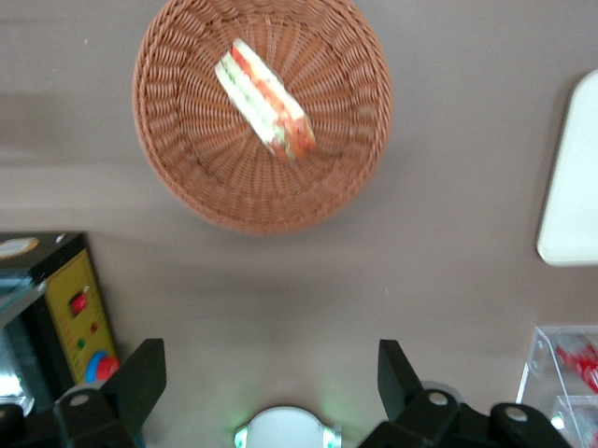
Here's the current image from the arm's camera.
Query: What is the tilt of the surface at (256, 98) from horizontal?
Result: about 47 degrees
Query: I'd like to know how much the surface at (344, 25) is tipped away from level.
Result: about 54 degrees
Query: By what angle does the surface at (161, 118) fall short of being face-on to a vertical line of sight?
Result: about 62 degrees
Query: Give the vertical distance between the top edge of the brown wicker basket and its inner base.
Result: about 0.044 meters
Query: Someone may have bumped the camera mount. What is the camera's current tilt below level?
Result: about 68 degrees
